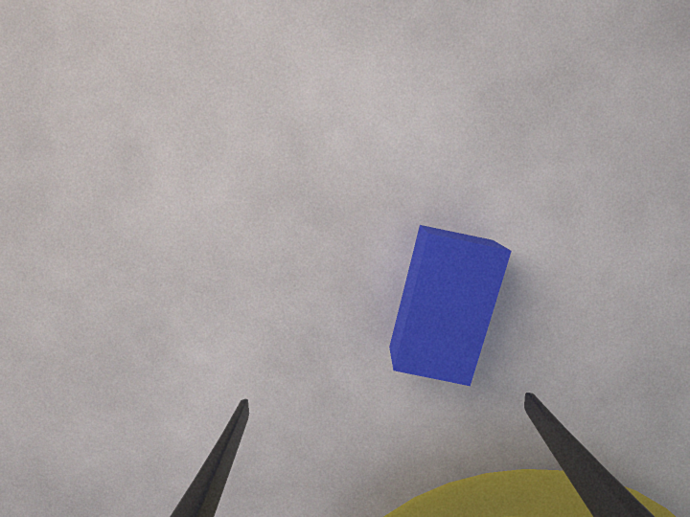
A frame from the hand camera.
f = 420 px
Estimate, in the real 3D scene, the distance from the block at (x=447, y=304) to pixel (x=246, y=131).
a. 5.8cm
b. 11.3cm
=> b.
how far away is the block at (x=447, y=304) from the camera in this shot
a. 8.0cm
b. 3.7cm
c. 17.3cm
d. 37.1cm
=> c.
Tell me the distance between the camera and pixel (x=554, y=267).
a. 19.2cm
b. 12.6cm
=> a.
What depth would a depth sensor at the camera report for pixel (x=287, y=413)?
a. 10.7cm
b. 21.3cm
=> b.
Need depth of pixel (x=213, y=171) from the camera.
a. 11.0cm
b. 6.5cm
c. 18.6cm
=> c.
What's the distance between pixel (x=343, y=350) and pixel (x=363, y=254)?
a. 3.4cm
b. 2.3cm
c. 7.2cm
d. 4.9cm
=> d.
